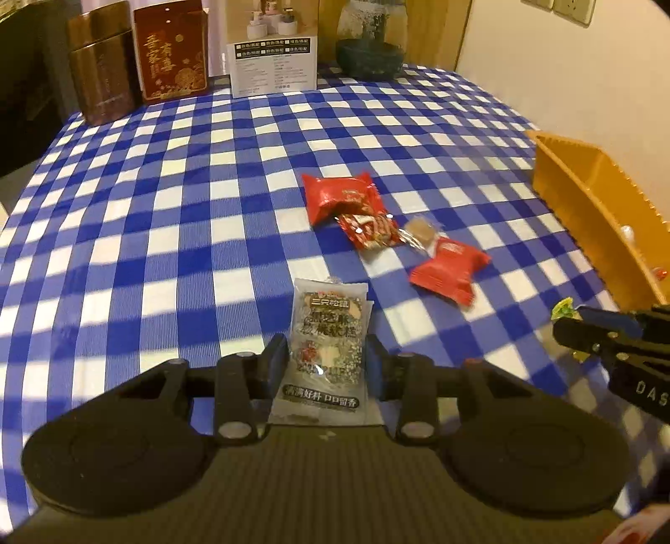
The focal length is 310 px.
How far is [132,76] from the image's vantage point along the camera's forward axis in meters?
0.36

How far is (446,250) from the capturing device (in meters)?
0.21

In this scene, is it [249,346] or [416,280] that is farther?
[416,280]

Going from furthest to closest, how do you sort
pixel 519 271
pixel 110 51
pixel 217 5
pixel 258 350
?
1. pixel 217 5
2. pixel 110 51
3. pixel 519 271
4. pixel 258 350

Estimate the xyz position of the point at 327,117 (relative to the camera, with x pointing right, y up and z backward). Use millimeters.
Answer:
(3, 193, -381)

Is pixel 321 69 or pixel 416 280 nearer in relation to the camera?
pixel 416 280

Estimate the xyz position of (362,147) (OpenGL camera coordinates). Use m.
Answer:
(0.042, 0.133, -0.336)

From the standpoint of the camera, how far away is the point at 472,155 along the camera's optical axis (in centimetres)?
35.3

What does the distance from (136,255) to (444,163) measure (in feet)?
1.07

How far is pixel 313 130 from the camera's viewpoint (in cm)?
35.6

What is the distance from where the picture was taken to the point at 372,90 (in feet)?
1.50

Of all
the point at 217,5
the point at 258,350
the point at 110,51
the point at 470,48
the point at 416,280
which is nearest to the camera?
the point at 258,350

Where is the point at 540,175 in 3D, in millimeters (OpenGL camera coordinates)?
(253, 105, -294)

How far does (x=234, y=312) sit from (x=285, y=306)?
3.5cm

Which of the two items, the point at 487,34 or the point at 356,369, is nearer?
the point at 356,369

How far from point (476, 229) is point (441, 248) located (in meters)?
0.08

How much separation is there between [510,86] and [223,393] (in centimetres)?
72.1

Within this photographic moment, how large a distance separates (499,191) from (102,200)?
431 millimetres

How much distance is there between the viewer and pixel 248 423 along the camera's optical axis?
0.205ft

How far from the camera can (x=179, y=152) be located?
0.31m

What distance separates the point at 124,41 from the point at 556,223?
63.5cm

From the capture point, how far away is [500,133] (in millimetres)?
414

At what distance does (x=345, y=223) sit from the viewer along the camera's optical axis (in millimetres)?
227
